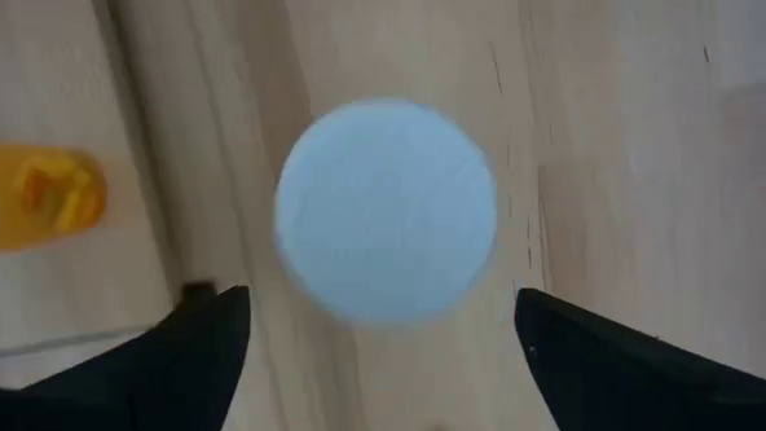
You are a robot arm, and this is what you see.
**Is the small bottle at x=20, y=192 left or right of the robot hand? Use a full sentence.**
The lateral correction needed for the small bottle at x=20, y=192 is to the left.

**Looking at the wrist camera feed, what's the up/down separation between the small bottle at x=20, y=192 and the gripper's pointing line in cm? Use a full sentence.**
In the gripper frame, the vertical correction needed to align with the small bottle at x=20, y=192 is 2.2cm up.

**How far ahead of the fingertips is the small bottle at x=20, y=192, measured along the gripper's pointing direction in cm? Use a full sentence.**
The axial distance from the jaws to the small bottle at x=20, y=192 is 4.1cm.

